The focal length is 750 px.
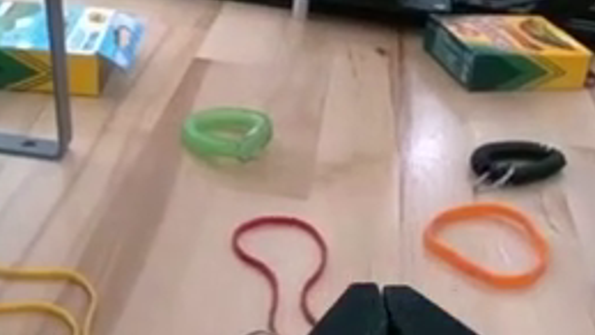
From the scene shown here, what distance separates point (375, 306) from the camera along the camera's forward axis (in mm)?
95

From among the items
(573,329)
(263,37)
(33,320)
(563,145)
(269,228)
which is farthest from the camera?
(263,37)

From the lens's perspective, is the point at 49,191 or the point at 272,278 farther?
the point at 49,191

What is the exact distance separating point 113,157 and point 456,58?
25.1 centimetres

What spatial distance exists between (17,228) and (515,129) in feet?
0.978

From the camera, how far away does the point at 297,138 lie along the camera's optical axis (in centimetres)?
42.9

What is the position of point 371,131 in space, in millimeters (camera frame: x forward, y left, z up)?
(444, -44, 21)

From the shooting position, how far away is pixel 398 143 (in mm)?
436

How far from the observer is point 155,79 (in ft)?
1.556

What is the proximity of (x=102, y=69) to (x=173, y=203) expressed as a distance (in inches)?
4.74

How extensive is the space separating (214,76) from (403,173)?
0.490 ft

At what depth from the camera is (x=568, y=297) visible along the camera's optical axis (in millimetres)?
331

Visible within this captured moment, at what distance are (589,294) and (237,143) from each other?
0.189 meters

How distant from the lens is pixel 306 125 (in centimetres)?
44.4

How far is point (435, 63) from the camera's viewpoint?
1.779 ft

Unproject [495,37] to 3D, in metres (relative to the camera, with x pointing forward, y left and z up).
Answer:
(0.522, -0.139, 0.091)

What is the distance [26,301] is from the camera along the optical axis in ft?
0.966

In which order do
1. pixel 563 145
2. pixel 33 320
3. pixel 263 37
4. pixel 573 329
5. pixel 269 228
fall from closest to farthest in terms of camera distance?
1. pixel 33 320
2. pixel 573 329
3. pixel 269 228
4. pixel 563 145
5. pixel 263 37

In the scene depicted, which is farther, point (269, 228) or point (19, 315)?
point (269, 228)

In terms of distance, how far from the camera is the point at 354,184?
39.2 cm

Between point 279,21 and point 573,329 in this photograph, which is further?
point 279,21

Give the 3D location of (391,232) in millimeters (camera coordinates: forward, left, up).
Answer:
(359, -46, -32)

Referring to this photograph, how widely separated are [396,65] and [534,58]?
3.72 inches
